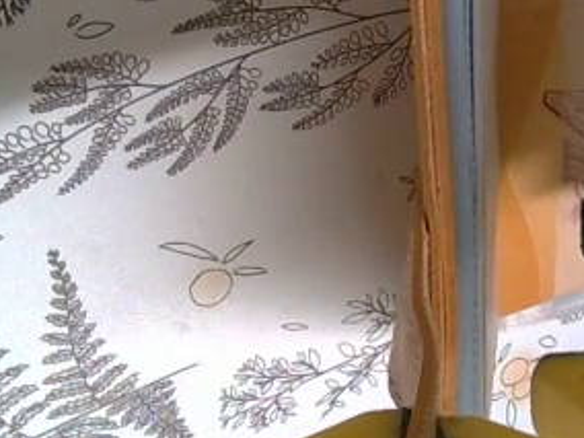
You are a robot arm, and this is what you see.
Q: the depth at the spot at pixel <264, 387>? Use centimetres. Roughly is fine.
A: about 18 centimetres
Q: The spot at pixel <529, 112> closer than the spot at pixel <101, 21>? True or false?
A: false
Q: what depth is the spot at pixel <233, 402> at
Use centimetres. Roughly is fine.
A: about 17 centimetres
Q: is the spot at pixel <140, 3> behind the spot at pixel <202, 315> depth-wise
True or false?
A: false
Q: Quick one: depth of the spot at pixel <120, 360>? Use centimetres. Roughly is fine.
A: about 16 centimetres
